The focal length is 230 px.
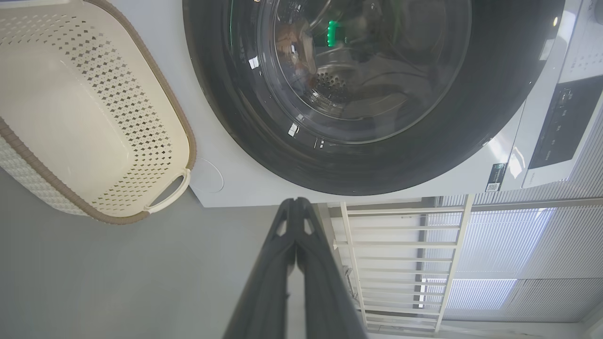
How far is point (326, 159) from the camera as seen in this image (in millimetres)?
396

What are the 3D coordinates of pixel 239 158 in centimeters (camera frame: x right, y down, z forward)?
(-13.0, -1.3, 46.6)

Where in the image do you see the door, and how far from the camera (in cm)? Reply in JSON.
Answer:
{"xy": [471, 118], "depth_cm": 31.7}

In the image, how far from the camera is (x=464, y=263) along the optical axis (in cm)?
150.4

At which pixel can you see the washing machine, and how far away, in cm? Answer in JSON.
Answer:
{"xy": [236, 188], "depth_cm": 52.0}

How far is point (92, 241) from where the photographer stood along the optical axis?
1.158 feet

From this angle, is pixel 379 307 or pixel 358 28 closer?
pixel 358 28

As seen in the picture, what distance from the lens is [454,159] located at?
34.7cm

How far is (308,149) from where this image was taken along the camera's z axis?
39.4 cm

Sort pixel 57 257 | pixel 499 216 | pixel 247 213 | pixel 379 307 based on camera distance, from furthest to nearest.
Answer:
1. pixel 379 307
2. pixel 499 216
3. pixel 247 213
4. pixel 57 257

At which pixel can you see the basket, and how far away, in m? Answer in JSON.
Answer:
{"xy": [184, 127], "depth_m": 0.416}

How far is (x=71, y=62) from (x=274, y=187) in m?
0.410

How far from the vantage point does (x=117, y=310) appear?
370 mm

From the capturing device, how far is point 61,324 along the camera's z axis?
0.957 feet

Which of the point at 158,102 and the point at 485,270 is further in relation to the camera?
the point at 485,270

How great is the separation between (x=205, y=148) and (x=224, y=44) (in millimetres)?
224

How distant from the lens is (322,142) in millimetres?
392

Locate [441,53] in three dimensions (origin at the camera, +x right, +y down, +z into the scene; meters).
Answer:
(0.194, -0.157, 0.313)

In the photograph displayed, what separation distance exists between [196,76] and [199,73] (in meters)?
0.011

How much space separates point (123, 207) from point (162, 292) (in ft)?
0.774
